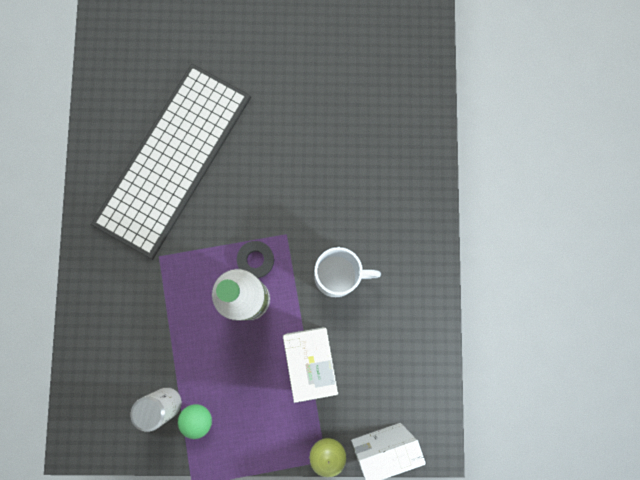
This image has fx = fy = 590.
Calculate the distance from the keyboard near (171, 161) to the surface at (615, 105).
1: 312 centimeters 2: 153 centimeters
2: 153 centimeters

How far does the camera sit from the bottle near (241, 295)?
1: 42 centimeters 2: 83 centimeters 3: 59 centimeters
2: 83 centimeters

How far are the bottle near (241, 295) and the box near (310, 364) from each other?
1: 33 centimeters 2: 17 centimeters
2: 17 centimeters

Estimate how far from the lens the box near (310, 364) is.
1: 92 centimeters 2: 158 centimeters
1: 92 centimeters

